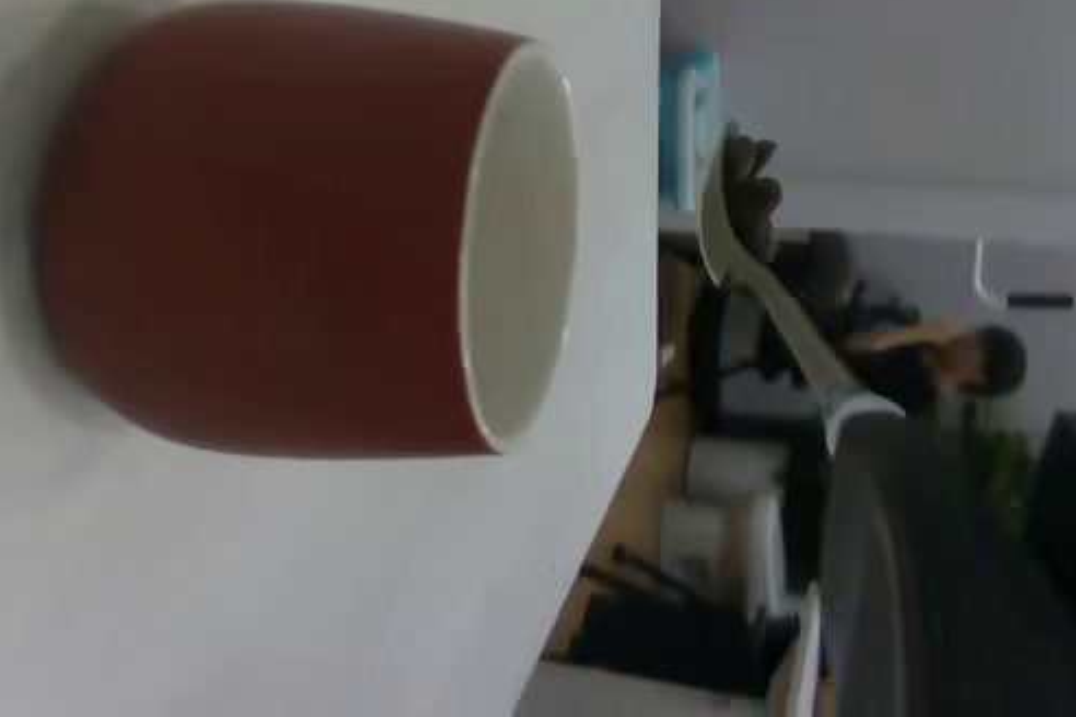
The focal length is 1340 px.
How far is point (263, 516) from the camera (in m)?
0.35
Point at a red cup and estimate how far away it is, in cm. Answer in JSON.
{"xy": [307, 208], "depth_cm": 21.5}
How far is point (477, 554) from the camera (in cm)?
51.8
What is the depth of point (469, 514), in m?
0.50
